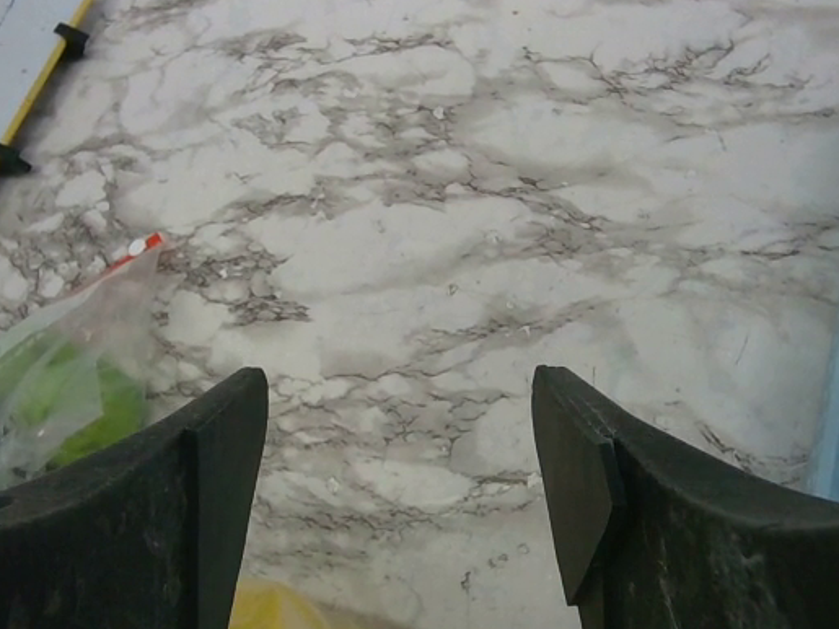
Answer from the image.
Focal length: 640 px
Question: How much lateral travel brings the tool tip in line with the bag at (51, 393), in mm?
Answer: Left 225 millimetres

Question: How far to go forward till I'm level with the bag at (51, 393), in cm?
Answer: About 12.8 centimetres

